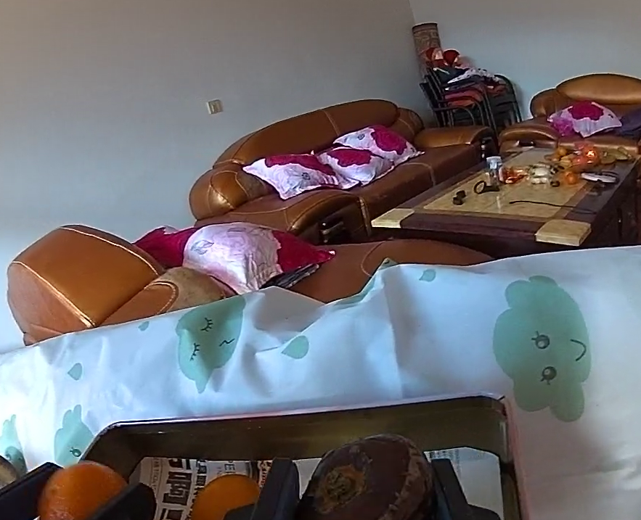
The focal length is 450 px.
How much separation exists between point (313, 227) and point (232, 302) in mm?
1827

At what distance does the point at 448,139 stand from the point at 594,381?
3391 mm

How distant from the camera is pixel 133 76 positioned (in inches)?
93.91

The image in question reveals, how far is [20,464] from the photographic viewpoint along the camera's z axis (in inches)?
10.30

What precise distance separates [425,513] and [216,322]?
0.187 m

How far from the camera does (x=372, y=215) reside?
231.3 centimetres

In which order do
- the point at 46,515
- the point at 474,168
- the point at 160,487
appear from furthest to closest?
1. the point at 474,168
2. the point at 160,487
3. the point at 46,515

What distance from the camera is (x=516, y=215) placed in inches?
54.46

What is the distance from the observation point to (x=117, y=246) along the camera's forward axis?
4.031ft

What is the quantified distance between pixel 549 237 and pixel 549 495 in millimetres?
1195

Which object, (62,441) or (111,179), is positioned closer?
(62,441)

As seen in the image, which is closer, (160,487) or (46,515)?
(46,515)

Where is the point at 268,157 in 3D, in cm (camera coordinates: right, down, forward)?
(-30.3, -60.7, 257.0)

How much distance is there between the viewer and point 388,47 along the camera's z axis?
391.9 centimetres

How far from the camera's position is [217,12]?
8.929 feet

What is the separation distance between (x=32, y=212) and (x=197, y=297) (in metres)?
1.583

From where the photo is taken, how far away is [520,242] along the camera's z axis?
1.256 metres

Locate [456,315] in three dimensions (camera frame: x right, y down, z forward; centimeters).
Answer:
(6.2, 2.5, 19.8)

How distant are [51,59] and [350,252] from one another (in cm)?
205.7

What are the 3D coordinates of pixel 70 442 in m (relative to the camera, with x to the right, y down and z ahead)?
(-0.172, 0.112, 0.247)

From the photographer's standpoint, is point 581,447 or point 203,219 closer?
point 581,447

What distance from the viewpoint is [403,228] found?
155.5 centimetres

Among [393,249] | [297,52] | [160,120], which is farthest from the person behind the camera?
[297,52]
